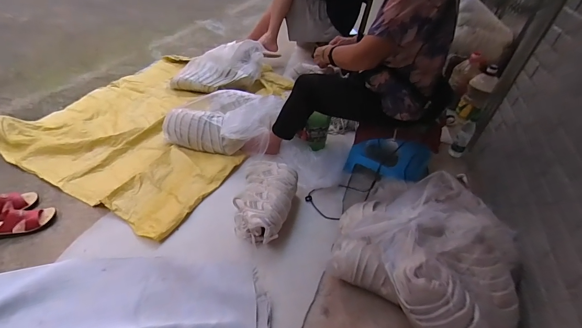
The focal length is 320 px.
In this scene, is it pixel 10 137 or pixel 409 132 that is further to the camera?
pixel 10 137

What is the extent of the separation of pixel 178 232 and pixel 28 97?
1.327 meters

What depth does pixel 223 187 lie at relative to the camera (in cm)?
128.6

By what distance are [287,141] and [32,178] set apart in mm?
1040

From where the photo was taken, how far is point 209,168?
134.8cm

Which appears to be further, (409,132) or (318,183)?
(318,183)

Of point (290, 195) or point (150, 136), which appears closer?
point (290, 195)

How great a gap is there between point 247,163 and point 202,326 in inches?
26.88

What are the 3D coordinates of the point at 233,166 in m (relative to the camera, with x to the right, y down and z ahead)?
(-0.246, 0.010, 1.366)

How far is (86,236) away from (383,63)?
3.881ft

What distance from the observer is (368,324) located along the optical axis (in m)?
0.944

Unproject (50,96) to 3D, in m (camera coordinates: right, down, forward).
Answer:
(-1.346, -0.379, 1.780)

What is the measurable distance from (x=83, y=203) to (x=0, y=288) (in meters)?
0.352

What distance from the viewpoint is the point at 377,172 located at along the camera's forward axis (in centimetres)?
126.0

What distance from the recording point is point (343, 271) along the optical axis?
96.4 centimetres

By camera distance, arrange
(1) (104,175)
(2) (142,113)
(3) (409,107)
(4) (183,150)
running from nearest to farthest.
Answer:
(3) (409,107)
(1) (104,175)
(4) (183,150)
(2) (142,113)

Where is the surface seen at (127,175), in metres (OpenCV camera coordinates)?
(-0.670, 0.046, 1.302)

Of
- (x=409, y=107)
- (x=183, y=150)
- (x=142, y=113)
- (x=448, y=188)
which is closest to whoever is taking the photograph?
(x=448, y=188)

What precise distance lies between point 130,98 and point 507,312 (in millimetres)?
1929

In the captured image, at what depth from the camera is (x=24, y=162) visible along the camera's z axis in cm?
131.5

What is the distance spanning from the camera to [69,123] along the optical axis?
1.543 m

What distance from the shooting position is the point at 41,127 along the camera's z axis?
147.3 centimetres

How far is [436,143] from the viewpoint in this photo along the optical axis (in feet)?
4.046
